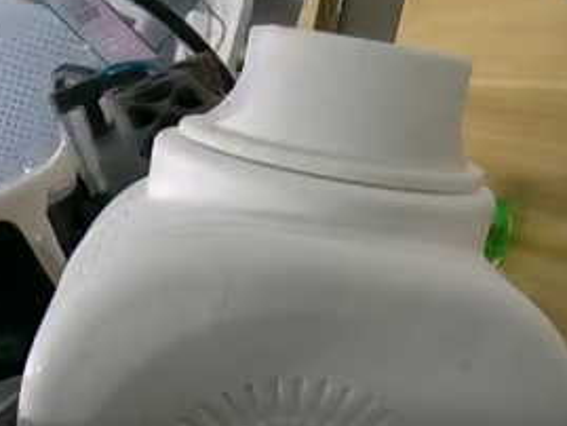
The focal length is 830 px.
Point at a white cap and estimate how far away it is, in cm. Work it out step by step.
Pixel: (325, 106)
Edge pixels: (327, 177), (351, 37)
Apparent span = sqrt((351 - 327)**2 + (177 - 37)**2) = 142 px
Physical span ~ 1.3 cm
Depth = focal length * physical span / apparent span = 830 * 1.3 / 142 = 7.6 cm
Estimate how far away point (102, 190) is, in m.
0.205
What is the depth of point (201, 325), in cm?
7.6
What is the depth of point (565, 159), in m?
0.399
